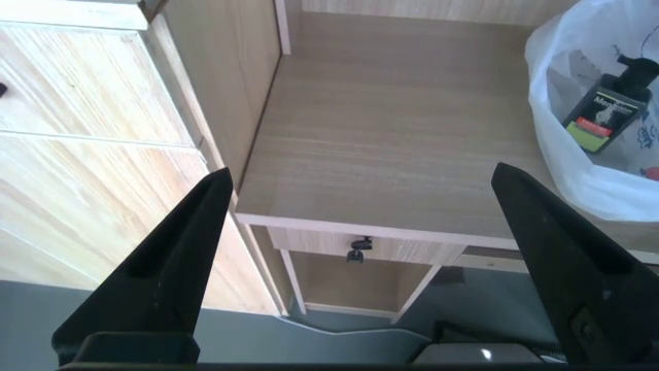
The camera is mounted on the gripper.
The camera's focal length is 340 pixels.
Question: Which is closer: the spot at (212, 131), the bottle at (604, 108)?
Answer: The spot at (212, 131).

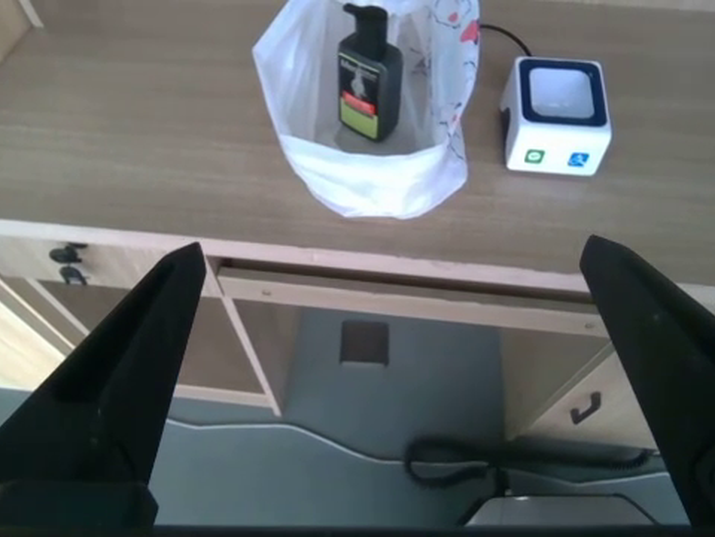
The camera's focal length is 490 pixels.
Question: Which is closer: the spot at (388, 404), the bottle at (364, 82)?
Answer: The bottle at (364, 82).

